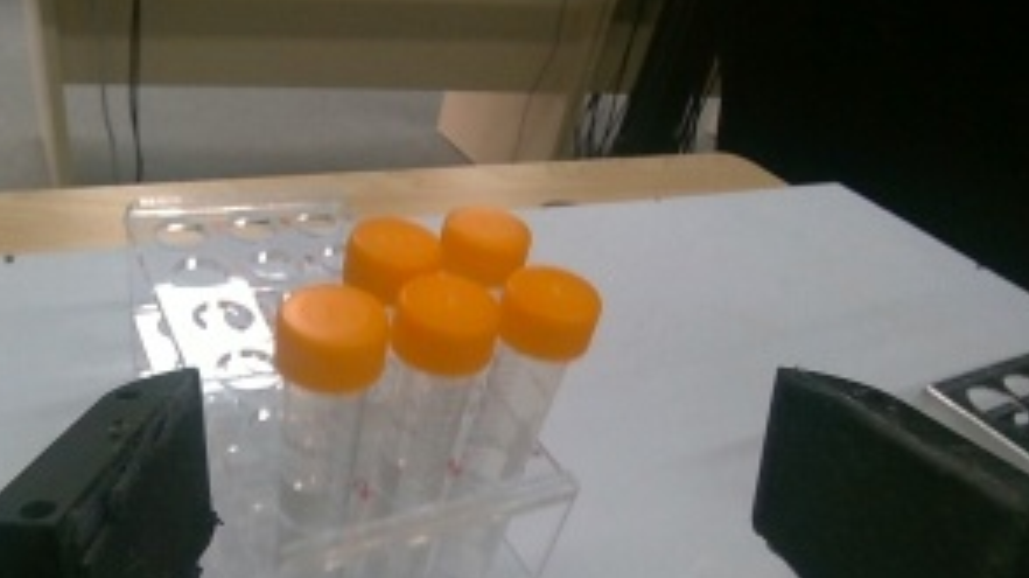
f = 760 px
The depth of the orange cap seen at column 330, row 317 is 13.8 cm.
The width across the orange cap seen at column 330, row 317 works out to 1.9 cm.
